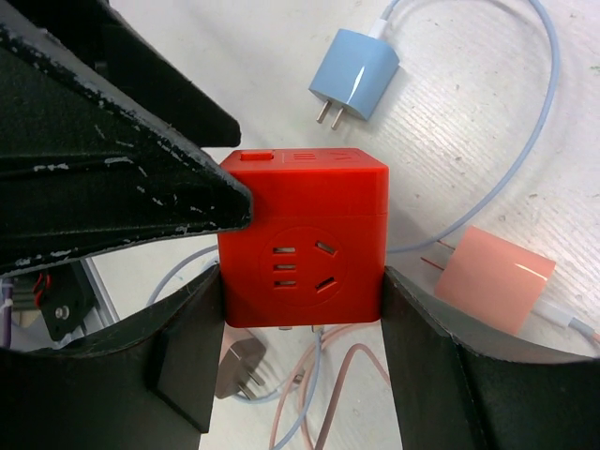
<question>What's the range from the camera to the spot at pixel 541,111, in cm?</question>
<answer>approximately 19.5 cm</answer>
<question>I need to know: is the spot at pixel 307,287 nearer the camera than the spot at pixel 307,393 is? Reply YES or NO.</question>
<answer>YES</answer>
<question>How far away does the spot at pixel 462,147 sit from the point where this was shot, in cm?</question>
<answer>approximately 21.3 cm</answer>
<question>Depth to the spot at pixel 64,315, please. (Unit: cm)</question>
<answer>approximately 36.6 cm</answer>
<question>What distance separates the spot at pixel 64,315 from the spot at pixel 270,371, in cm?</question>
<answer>approximately 24.4 cm</answer>
